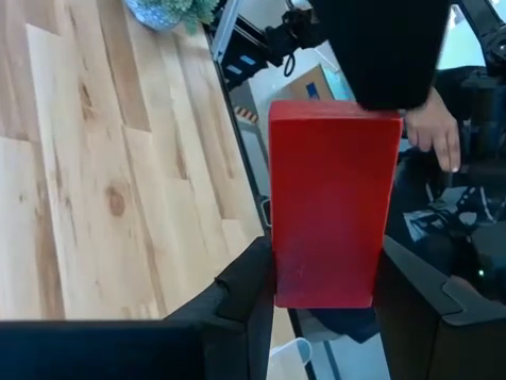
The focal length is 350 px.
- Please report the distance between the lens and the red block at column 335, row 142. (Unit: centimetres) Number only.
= 8.0
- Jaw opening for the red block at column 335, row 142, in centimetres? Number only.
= 2.9
